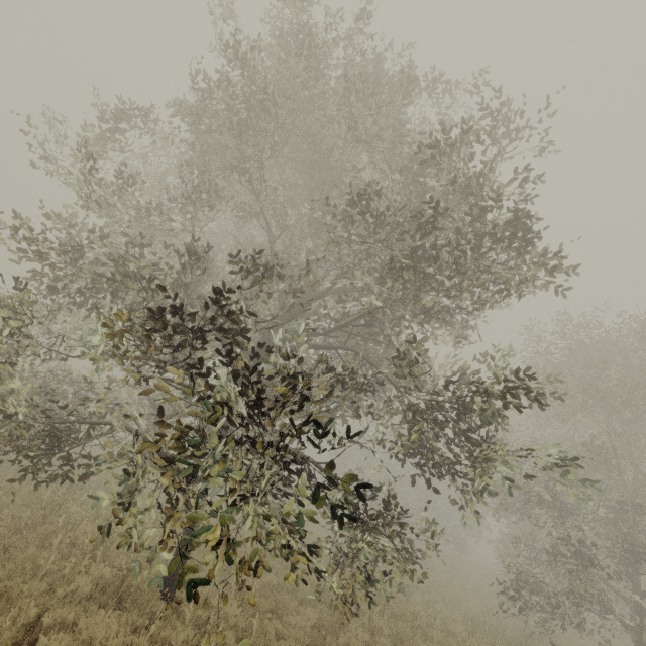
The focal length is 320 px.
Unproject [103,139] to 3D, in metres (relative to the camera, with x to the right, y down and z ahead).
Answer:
(-6.08, -5.07, 8.95)

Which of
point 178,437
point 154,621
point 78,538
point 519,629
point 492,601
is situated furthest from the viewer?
point 492,601

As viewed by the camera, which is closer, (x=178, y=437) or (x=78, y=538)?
(x=178, y=437)

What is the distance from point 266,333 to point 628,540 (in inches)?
581

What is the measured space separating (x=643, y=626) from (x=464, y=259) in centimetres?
1496

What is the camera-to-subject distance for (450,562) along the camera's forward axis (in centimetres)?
2984

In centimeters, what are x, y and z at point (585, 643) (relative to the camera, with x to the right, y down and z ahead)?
(1308, 1594, 1606)

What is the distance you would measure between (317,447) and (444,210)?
13.8 ft

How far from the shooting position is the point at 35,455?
6.94m

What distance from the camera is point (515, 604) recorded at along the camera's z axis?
39.8 ft

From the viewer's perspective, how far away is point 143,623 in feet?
18.6

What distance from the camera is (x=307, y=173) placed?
33.6 ft

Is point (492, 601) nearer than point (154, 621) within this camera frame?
No

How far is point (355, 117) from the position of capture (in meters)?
7.52

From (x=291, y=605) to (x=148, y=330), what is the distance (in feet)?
26.7

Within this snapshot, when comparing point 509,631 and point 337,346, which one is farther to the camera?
point 509,631

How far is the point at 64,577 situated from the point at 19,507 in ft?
13.4

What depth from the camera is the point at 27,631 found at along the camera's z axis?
16.6 ft

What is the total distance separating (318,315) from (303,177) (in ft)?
14.9

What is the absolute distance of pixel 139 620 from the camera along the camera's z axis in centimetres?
589

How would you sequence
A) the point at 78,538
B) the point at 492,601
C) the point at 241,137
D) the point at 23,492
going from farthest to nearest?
1. the point at 492,601
2. the point at 23,492
3. the point at 78,538
4. the point at 241,137

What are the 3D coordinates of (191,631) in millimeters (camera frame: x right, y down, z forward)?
(-2296, 5374, 5629)

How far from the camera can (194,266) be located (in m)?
6.63
